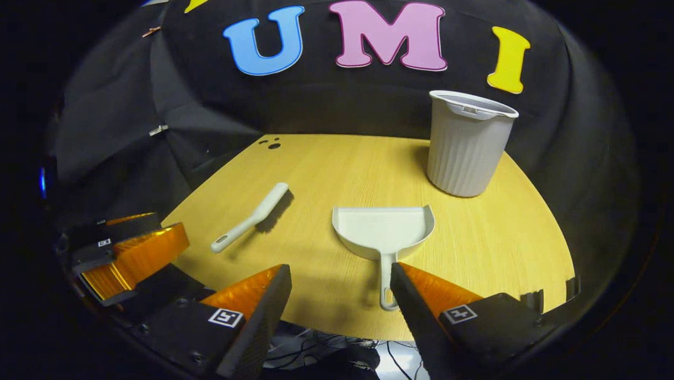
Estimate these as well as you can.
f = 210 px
How much distance separates the camera from the ribbed white garbage bin at <468, 143>? Round it.
Answer:
about 13 inches
Quick one: pixel <397, 152> nearer the lens than the wooden desktop at <499, 247>? (yes/no)
Answer:
no
pixel <465, 244> vs pixel <243, 191>, which is further away
Answer:
pixel <243, 191>
does pixel <318, 113> sit closer to the lens than pixel <363, 86> does
(yes/no)
Answer:
no
Tell me the distance from the camera to pixel <197, 197>. Round it.
Answer:
about 19 inches
In the actual world, the ribbed white garbage bin at <468, 143> is how far from pixel <318, 113>? Round it.
Answer:
about 21 inches
